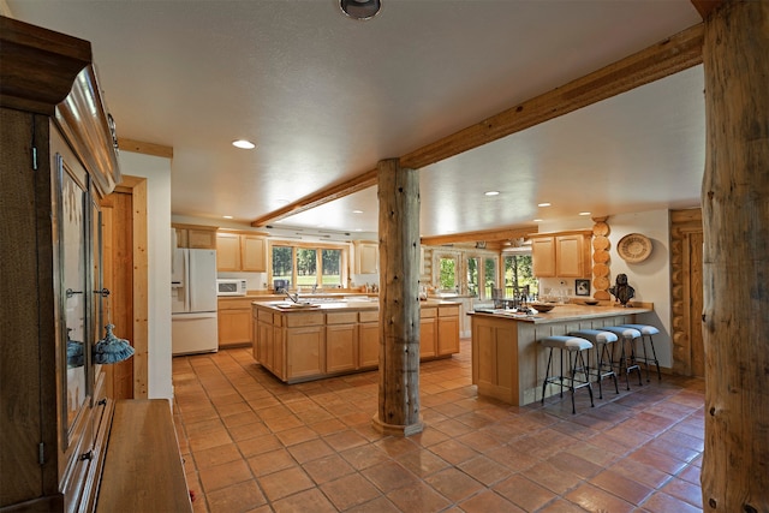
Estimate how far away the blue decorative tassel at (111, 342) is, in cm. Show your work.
Edges: (92, 350), (135, 350)
Physical size ~ 13.4 cm
Apparent size = 135 - 92 = 43 px
Focal length ~ 380 px
Distance from the camera = focal length * physical size / apparent size = 380 * 13.4 / 43 = 118.4 cm
